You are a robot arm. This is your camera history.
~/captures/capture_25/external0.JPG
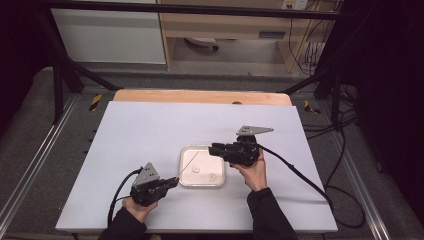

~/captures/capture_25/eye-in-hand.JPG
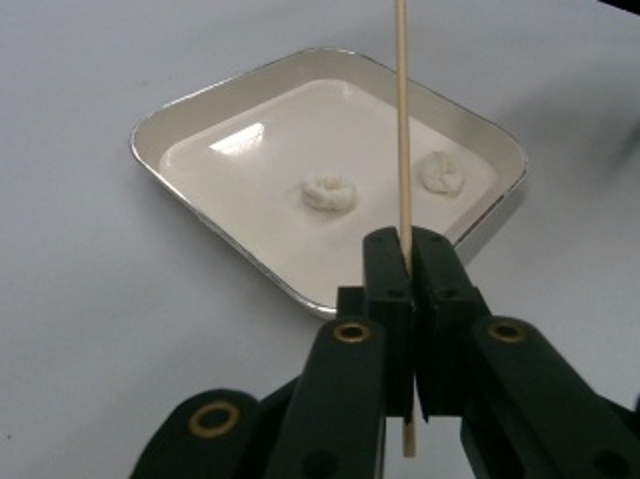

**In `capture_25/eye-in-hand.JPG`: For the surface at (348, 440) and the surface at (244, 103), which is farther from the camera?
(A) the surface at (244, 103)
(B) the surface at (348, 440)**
(A) the surface at (244, 103)

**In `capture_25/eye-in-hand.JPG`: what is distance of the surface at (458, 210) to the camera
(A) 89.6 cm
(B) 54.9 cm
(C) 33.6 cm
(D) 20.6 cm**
(D) 20.6 cm

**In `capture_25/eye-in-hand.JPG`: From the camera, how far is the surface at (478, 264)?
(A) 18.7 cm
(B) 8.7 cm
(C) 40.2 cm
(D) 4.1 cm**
(A) 18.7 cm

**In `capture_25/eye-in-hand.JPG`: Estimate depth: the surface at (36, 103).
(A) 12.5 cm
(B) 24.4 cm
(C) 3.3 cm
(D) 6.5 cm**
(B) 24.4 cm

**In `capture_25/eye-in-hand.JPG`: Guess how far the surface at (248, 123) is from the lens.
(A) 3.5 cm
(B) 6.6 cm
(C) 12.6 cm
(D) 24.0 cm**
(D) 24.0 cm

